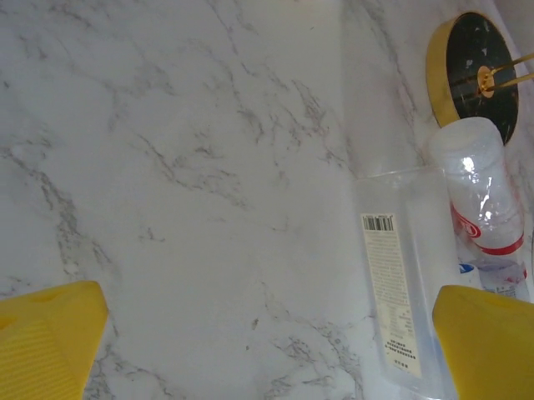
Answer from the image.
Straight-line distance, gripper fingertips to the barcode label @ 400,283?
0.18 m.
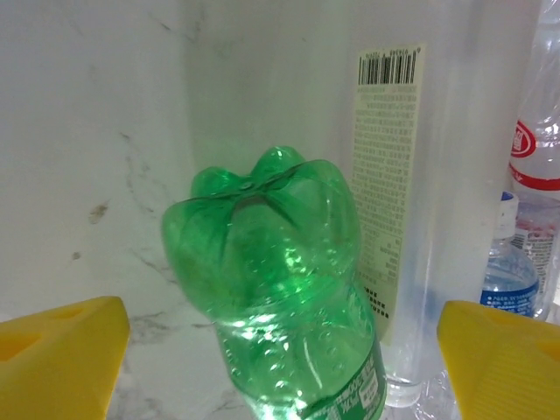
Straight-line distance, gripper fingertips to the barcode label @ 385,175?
0.07 m.
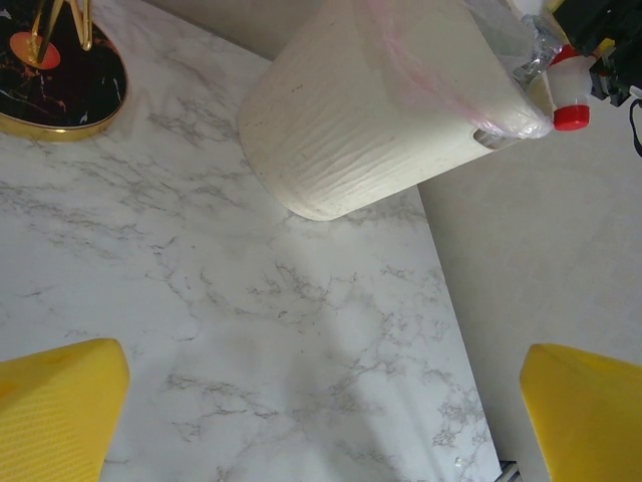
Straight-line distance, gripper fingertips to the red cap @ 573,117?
0.42 m.
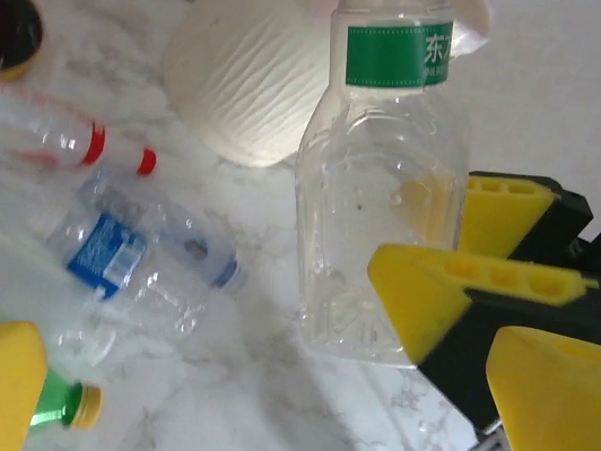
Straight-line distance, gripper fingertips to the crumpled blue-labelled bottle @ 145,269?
0.29 m.
